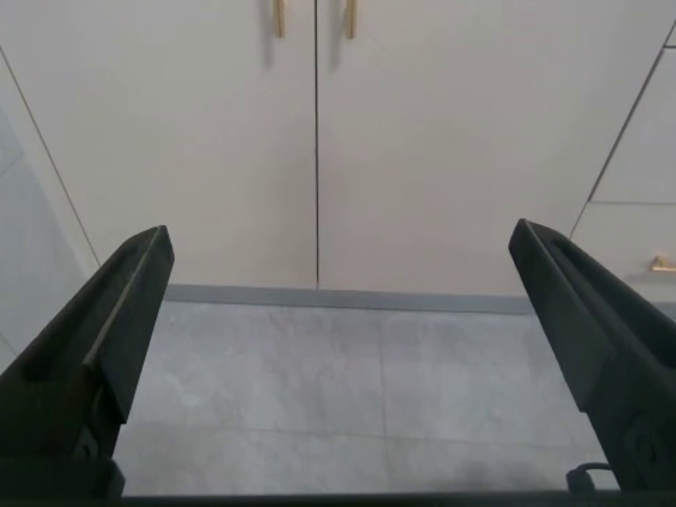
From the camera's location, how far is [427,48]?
20.68 inches

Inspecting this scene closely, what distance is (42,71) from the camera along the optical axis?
0.54 metres

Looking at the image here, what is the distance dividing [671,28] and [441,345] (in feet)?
1.92

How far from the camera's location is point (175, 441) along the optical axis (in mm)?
734

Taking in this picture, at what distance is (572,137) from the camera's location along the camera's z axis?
606 mm

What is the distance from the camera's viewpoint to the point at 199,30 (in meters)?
0.51

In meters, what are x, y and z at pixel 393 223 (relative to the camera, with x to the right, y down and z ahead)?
(0.084, -0.047, 0.715)

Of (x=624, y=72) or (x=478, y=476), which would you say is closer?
(x=624, y=72)

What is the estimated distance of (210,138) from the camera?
0.61 metres

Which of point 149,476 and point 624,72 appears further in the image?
point 149,476

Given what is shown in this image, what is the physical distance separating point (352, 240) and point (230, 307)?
1.124 ft

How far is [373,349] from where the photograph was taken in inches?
34.51

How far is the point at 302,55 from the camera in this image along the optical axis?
53.1 centimetres

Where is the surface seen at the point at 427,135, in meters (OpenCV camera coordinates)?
(0.115, -0.154, 0.606)

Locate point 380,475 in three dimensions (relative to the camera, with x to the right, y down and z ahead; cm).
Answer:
(6.6, 34.5, 71.0)

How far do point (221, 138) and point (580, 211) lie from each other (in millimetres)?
531

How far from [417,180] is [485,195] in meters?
0.10

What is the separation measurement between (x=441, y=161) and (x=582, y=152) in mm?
184

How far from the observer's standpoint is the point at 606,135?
1.982ft

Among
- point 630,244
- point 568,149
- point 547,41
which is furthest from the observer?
point 630,244

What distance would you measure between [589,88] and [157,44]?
1.685 feet

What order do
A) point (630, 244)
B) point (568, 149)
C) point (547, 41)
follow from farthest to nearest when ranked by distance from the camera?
point (630, 244), point (568, 149), point (547, 41)

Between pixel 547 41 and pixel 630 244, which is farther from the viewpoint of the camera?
pixel 630 244
